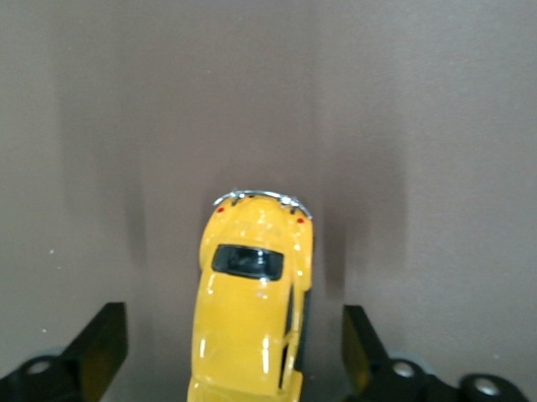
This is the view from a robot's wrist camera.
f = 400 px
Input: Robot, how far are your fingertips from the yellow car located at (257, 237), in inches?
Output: 1.5 inches away.
